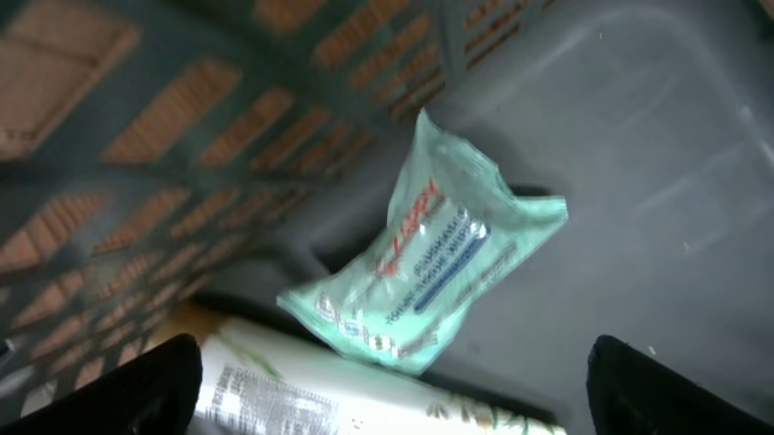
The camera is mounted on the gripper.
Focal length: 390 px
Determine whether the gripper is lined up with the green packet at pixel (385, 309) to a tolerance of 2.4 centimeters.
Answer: Nope
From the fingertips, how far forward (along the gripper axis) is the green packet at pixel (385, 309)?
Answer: 6.8 centimeters
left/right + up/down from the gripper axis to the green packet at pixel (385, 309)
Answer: Left by 0.1 centimeters and down by 4.1 centimeters
